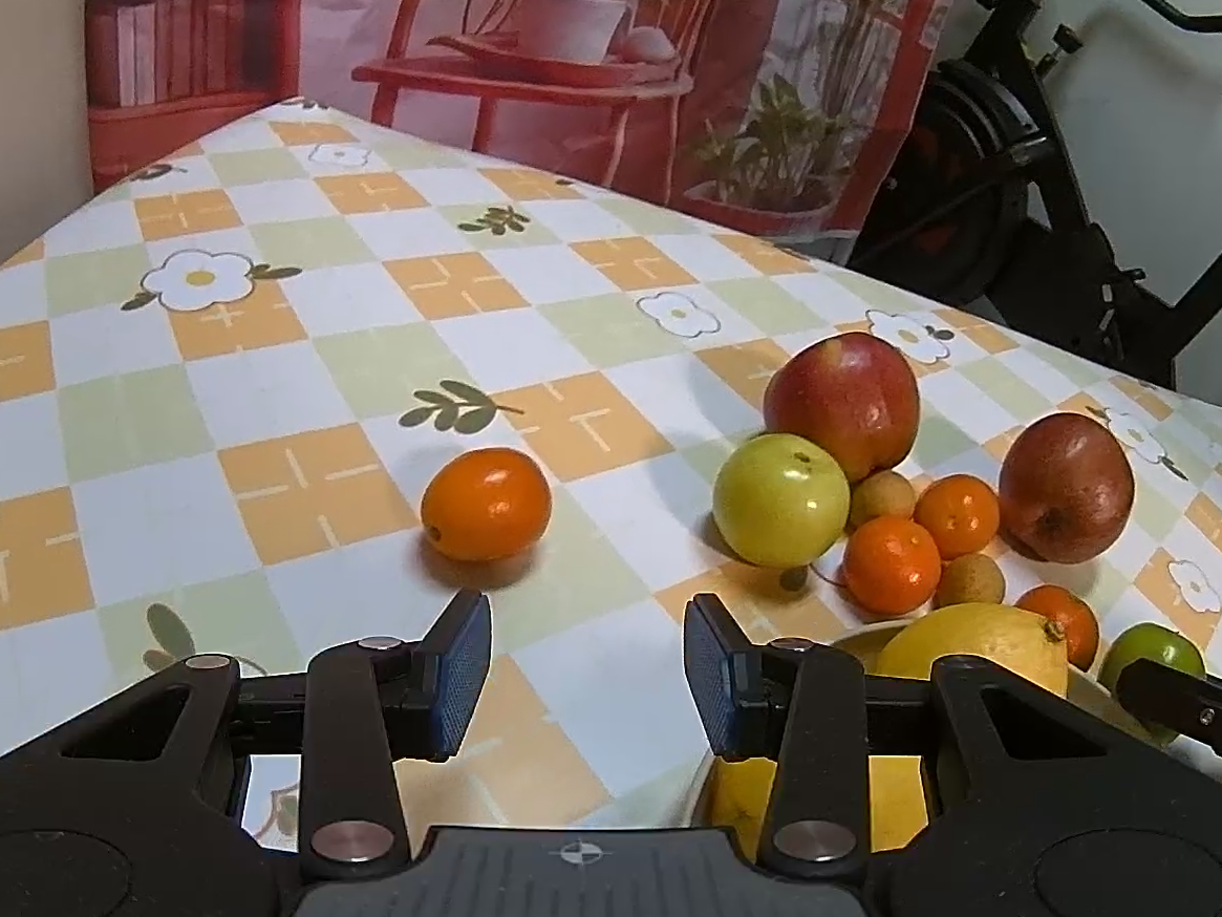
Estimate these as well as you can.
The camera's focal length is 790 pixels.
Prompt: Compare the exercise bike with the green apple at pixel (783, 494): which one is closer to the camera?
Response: The green apple.

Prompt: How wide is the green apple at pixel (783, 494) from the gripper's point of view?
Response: About 4.6 centimetres.

